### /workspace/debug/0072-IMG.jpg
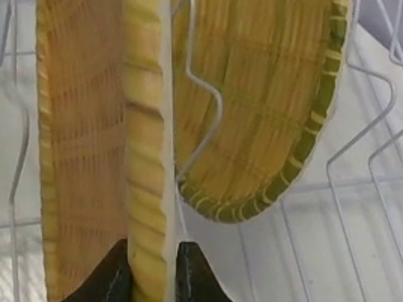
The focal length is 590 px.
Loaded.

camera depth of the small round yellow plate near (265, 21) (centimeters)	26.2
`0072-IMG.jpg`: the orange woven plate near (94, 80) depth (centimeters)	20.3
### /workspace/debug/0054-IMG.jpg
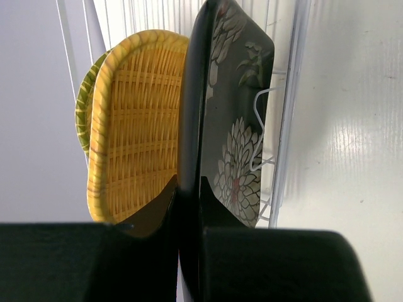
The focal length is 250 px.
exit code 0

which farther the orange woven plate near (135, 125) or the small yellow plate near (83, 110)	small yellow plate
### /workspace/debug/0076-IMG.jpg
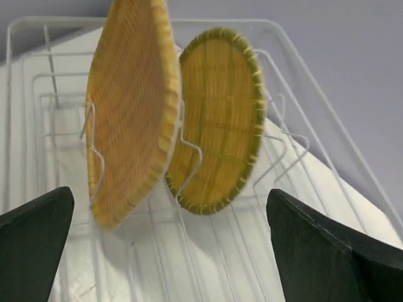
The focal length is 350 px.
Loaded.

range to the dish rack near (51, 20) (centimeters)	49.2
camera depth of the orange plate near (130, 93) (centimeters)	28.1
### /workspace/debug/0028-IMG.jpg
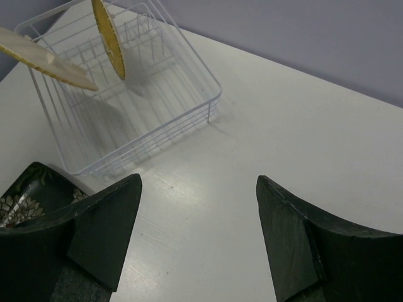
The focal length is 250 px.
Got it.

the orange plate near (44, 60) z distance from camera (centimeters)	36.3
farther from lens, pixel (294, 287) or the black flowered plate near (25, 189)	black flowered plate near (25, 189)
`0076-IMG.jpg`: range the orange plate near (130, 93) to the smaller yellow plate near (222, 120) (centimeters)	8.8
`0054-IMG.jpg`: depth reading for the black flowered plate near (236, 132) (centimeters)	18.1
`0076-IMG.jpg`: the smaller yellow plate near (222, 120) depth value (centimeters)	31.8
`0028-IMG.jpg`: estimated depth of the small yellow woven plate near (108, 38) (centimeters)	54.9
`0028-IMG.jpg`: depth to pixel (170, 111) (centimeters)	57.0
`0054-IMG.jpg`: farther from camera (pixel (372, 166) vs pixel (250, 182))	pixel (372, 166)
